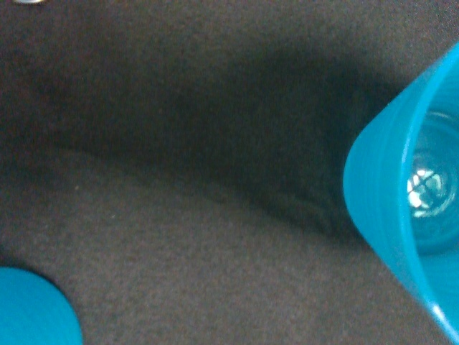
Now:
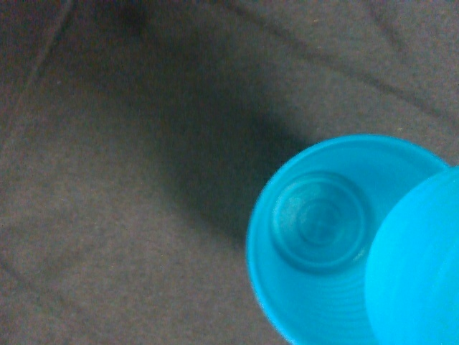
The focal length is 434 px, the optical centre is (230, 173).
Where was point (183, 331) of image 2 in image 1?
out of view
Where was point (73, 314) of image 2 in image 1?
out of view
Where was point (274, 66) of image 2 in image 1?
out of view
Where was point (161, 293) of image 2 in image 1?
out of view
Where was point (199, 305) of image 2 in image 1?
out of view
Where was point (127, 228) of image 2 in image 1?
out of view
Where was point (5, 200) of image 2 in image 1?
out of view
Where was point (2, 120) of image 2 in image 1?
out of view
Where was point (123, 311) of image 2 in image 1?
out of view
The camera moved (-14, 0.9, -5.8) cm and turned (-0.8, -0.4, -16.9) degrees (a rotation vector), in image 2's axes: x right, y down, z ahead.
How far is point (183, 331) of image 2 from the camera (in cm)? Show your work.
Match in image 1: out of view, so can't triangulate
Estimated depth ≈ 22.7 cm
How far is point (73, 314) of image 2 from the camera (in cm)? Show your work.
Match in image 1: out of view, so can't triangulate
Estimated depth ≈ 22.9 cm
